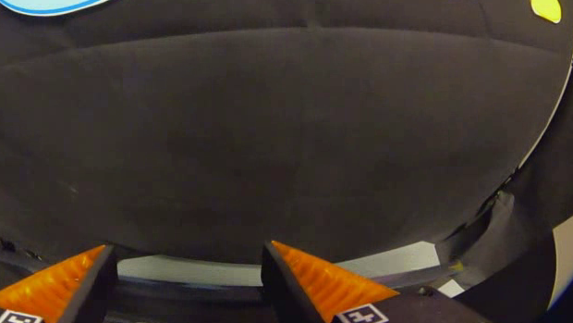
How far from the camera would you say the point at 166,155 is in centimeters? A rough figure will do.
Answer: 45
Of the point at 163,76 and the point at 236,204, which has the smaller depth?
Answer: point at 163,76
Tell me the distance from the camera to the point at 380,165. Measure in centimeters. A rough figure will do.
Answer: 53
